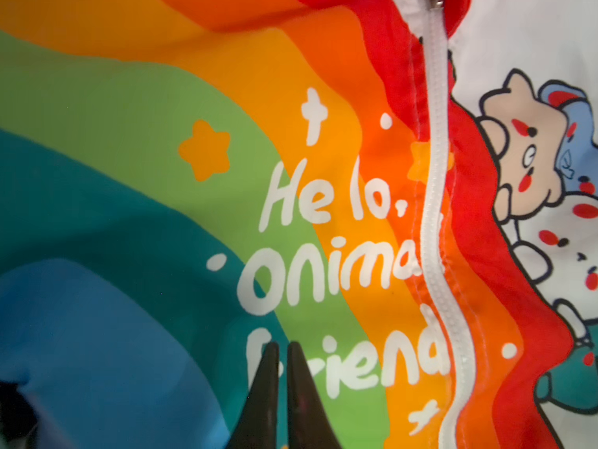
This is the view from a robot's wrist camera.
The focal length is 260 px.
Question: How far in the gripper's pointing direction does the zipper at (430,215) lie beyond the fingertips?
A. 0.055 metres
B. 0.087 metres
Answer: A

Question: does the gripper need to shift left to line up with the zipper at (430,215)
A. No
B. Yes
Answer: A

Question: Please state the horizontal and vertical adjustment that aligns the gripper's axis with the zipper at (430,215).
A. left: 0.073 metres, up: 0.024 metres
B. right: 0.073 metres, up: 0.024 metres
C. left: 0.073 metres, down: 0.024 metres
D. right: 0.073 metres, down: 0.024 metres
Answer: B

